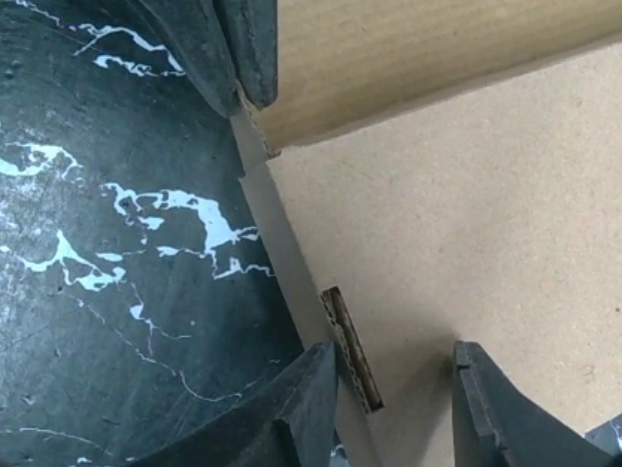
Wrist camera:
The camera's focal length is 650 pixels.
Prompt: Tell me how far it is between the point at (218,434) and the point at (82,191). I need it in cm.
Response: 11.1 cm

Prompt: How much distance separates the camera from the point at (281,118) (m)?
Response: 0.187 m

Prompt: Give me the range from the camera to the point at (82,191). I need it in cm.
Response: 18.5 cm

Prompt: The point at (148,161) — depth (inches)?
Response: 7.4 in

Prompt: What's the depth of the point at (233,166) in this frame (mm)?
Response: 191 mm

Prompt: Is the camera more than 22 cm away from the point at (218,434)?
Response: no

